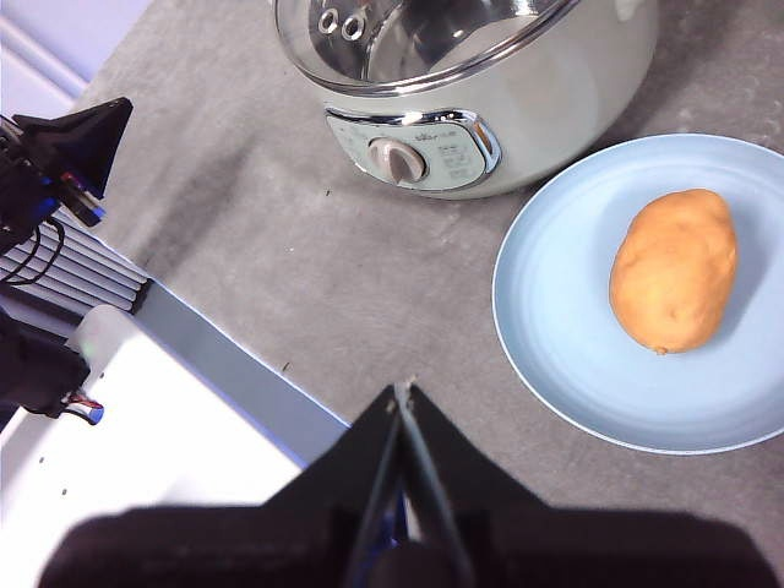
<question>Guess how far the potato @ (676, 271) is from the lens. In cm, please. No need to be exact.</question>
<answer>29 cm</answer>
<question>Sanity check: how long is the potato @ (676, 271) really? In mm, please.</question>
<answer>92 mm</answer>
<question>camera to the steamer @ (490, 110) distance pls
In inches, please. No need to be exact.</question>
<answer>13 in</answer>
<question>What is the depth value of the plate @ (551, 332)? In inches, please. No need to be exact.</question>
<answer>14 in</answer>
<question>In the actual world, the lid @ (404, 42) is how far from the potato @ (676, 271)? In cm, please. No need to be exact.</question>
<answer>31 cm</answer>
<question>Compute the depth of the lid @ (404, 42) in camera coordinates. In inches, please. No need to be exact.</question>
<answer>19 in</answer>
